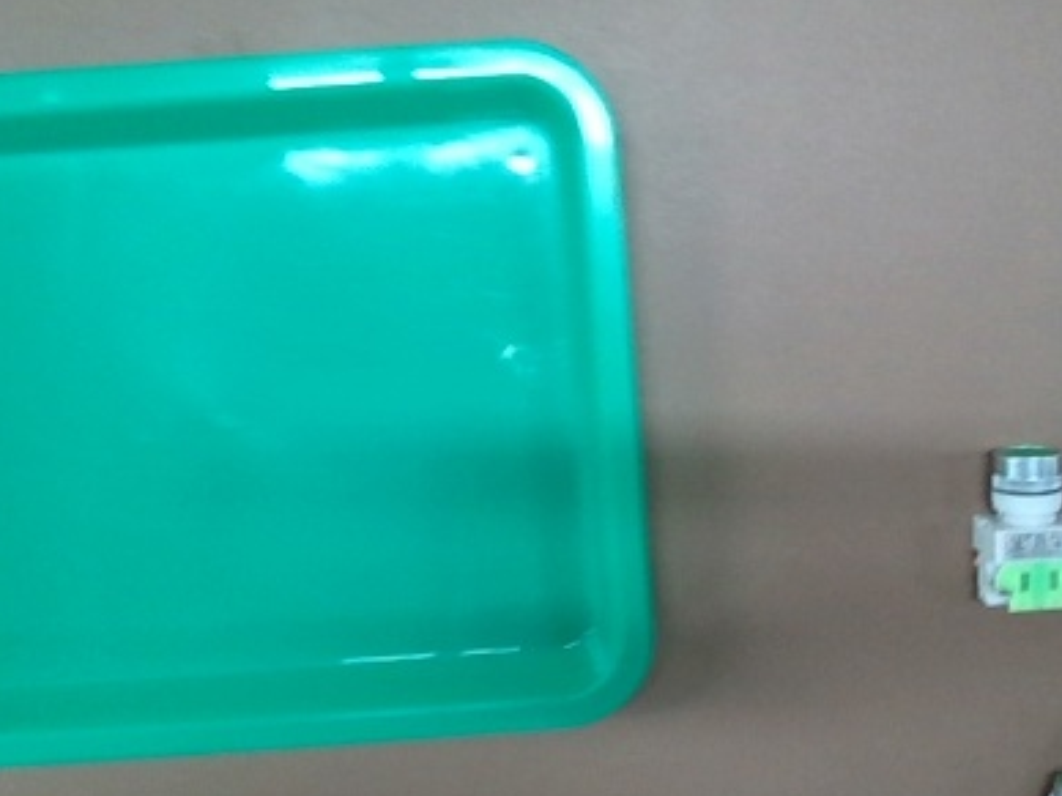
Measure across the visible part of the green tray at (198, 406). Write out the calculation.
Real span ≈ 26.3 cm
Opposite edges: (171, 63), (219, 750)
Apparent span = √((219 - 171)² + (750 - 63)²) = 689 px
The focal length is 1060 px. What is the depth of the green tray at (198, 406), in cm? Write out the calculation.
Depth = focal length · real span / apparent span = 1060 · 26.3 / 689 = 40.5 cm
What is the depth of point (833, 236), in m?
0.419
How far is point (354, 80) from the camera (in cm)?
37.6
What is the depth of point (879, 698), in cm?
46.0
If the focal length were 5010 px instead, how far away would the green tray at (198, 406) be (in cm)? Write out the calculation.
Depth = focal length · real span / apparent span = 5010 · 26.3 / 689 = 191.2 cm
